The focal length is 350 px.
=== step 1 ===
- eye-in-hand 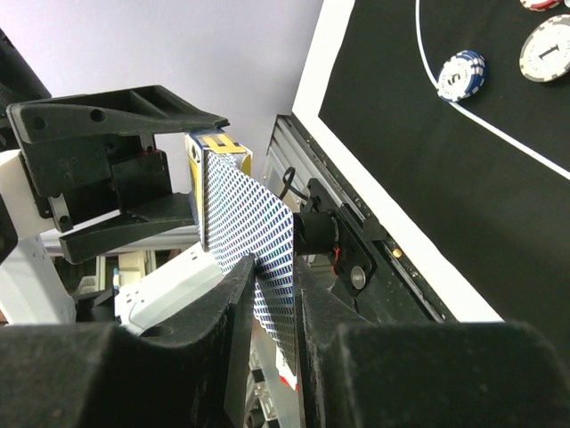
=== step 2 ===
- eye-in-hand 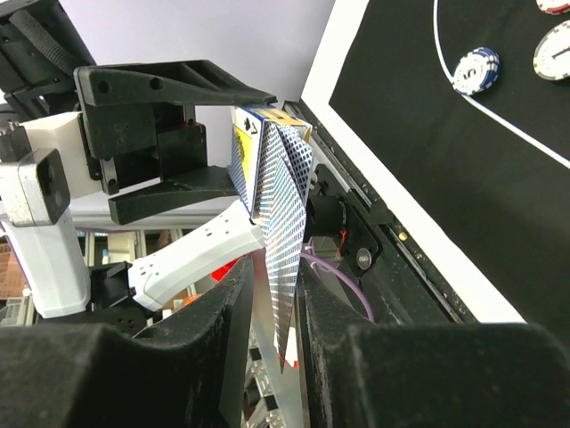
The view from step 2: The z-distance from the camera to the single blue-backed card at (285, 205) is 7.2 inches.
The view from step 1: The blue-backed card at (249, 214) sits 6.1 inches from the camera.
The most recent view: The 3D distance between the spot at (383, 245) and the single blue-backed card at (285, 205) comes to 12.6 inches.
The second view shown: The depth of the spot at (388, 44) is 18.0 inches.
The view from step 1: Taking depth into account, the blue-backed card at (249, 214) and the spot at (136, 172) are 6.3 inches apart.
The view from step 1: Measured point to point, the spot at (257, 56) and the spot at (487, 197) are 18.2 inches apart.
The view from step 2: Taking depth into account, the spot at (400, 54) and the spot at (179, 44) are 14.0 inches apart.
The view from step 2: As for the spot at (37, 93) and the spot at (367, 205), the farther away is the spot at (367, 205).
